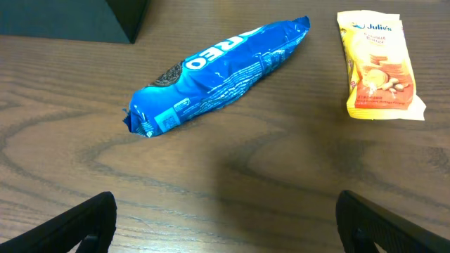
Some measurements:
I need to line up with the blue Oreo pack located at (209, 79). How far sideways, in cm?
1.2 centimeters to the left
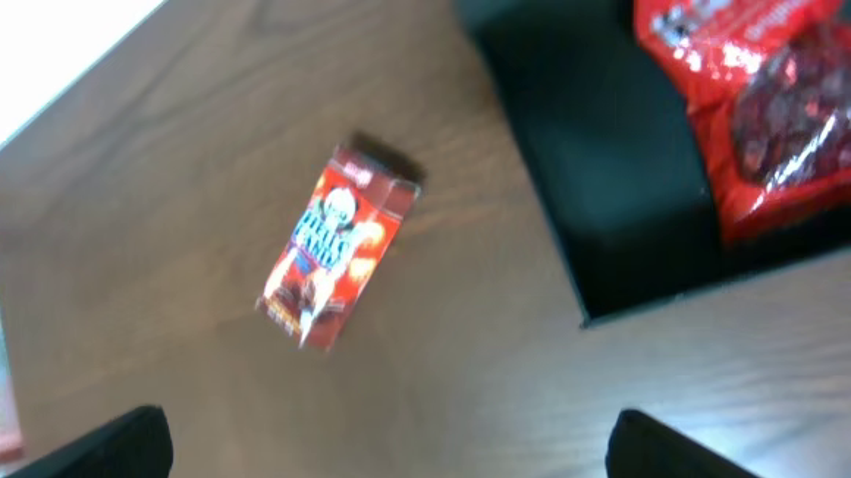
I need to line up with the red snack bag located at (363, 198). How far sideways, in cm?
1.6 centimeters to the left
